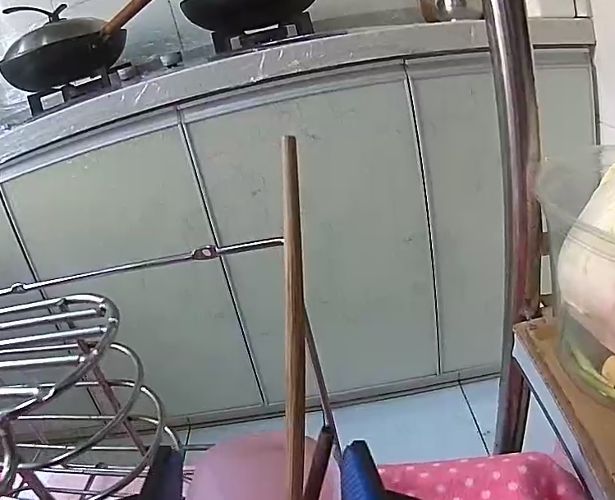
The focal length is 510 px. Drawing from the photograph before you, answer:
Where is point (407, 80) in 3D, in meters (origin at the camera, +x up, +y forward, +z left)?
(0.297, 0.840, -0.176)

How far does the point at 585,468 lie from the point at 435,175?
2.180ft

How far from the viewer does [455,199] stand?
0.928 metres

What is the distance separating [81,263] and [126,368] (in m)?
0.259

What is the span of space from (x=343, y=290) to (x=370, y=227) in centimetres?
14.0

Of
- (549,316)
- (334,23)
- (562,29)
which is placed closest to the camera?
(549,316)

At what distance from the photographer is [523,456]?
33.2 centimetres

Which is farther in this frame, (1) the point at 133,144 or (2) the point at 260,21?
(2) the point at 260,21

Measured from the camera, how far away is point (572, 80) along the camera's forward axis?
83.5 centimetres

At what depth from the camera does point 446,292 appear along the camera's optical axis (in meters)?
1.008

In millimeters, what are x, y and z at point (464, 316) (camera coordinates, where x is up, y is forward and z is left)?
(-133, 1032, -333)

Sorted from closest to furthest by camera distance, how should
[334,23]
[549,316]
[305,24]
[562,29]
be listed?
[549,316] < [562,29] < [305,24] < [334,23]

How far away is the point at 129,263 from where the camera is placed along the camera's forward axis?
948 millimetres

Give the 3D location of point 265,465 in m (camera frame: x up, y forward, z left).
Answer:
(-0.079, 0.174, 0.015)

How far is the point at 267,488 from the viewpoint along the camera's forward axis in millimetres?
165

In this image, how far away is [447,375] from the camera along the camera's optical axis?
1093 millimetres

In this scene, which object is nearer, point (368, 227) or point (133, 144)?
point (133, 144)

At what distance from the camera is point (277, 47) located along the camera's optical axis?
0.800 meters

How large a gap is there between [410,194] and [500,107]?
51.2 centimetres

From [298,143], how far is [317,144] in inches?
1.30

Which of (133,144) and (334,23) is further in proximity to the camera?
(334,23)

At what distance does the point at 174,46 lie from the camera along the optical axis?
1.314 meters

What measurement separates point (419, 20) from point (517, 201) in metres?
1.055
